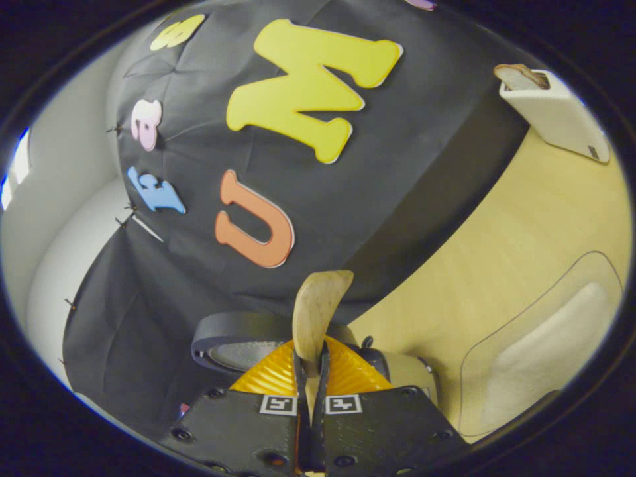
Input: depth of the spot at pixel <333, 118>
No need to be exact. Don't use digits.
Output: thirty-six centimetres
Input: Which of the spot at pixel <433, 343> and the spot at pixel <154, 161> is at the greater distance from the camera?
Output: the spot at pixel <154, 161>
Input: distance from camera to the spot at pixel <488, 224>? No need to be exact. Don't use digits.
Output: thirty-two centimetres
